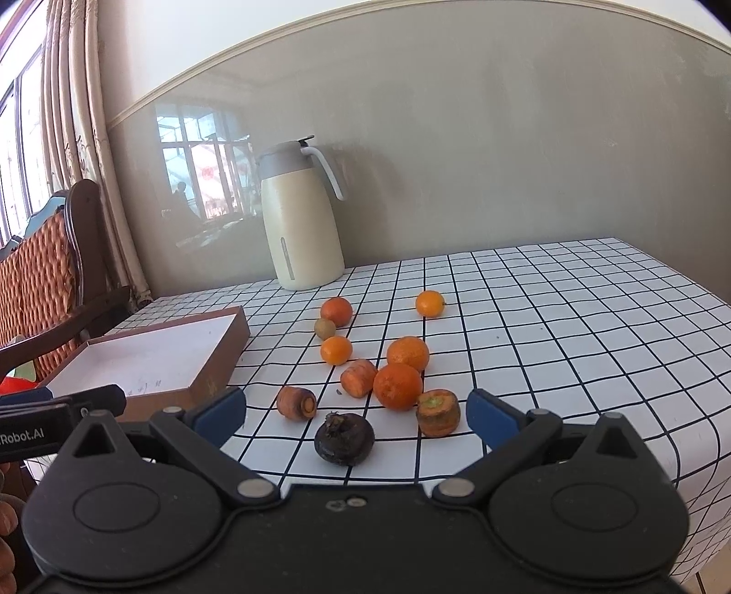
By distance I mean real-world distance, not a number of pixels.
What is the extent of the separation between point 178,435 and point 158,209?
905 mm

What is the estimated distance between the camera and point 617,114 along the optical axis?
0.469 m

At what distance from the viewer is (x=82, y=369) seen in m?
0.438

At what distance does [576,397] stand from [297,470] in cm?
22.4

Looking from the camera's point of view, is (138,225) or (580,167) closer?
(580,167)

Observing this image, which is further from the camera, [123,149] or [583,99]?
[123,149]

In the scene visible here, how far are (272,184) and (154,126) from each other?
18.85 inches

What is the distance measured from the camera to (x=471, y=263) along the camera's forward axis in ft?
1.907

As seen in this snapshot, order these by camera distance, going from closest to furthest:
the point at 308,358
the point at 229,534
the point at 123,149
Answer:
1. the point at 229,534
2. the point at 308,358
3. the point at 123,149

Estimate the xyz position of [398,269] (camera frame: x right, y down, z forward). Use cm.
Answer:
(7.4, -7.6, 62.6)

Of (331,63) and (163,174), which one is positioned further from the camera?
(163,174)

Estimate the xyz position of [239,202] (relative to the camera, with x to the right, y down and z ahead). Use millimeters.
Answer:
(-272, -249, 724)

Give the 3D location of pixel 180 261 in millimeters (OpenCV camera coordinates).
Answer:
(-474, -132, 817)

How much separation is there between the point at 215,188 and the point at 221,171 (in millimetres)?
43

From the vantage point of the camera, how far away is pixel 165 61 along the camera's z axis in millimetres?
612

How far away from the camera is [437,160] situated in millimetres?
610

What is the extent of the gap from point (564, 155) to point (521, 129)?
10.5 cm

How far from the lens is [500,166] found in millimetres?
585

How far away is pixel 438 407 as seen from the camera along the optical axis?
234 millimetres

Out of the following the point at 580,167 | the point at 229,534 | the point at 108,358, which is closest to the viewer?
the point at 229,534

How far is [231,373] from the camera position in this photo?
384mm

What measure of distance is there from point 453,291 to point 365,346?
6.95 inches

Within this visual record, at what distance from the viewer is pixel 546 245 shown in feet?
1.953
